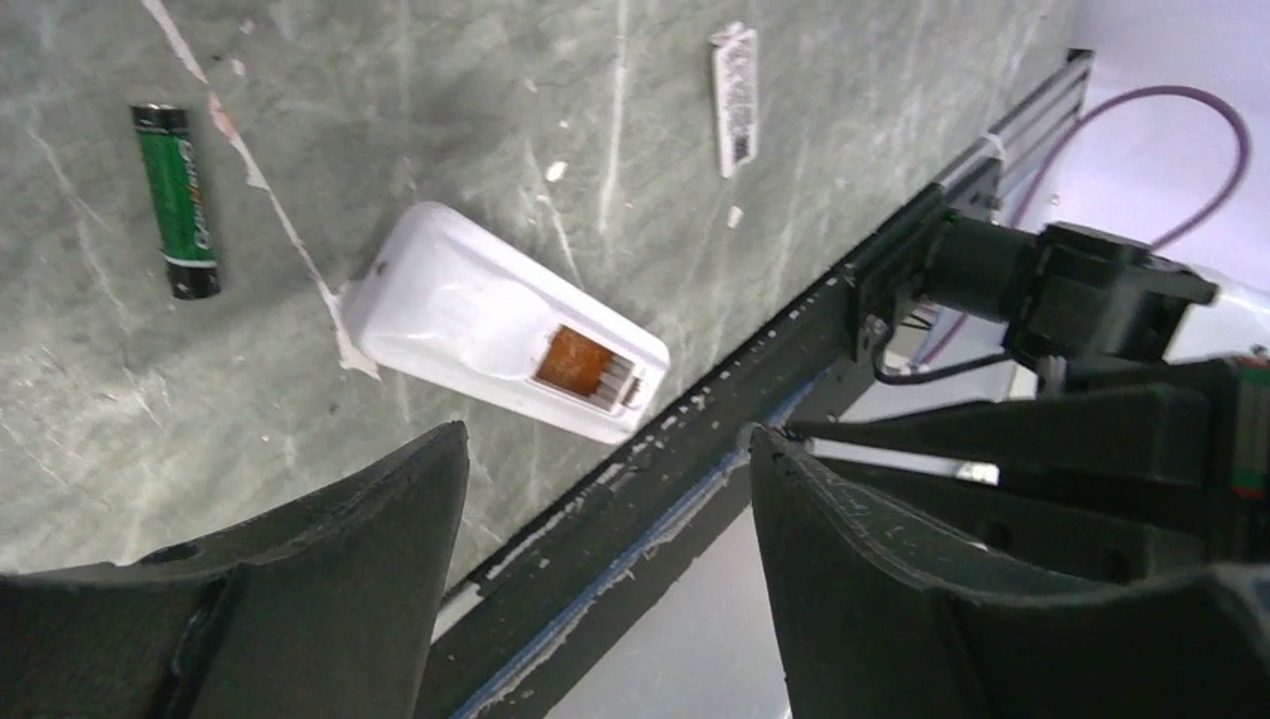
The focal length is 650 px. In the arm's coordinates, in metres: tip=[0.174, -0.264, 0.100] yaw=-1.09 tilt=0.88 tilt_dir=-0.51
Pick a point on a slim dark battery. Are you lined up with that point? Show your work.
Slim dark battery: at (160, 120)
Spot straight below the gripper: (450, 349)
Error right in the image ≈ -0.056 m
Error up in the image ≈ 0.068 m
Image right, in the arm's axes = (cos(yaw), sin(yaw)) = (cos(-1.09), sin(-1.09)) = (0.462, -0.887)
Image up, in the arm's axes = (-sin(yaw), cos(yaw)) = (0.887, 0.462)
Move = error right × image right + error up × image up = -0.056 × (0.462, -0.887) + 0.068 × (0.887, 0.462) = (0.034, 0.081) m
Goal = tip + move = (0.174, -0.264) + (0.034, 0.081) = (0.208, -0.183) m
Distance to move = √(0.034² + 0.081²) = 0.088 m
Lined up (within 0.02 m)? 0.088 ≥ 0.02, so no
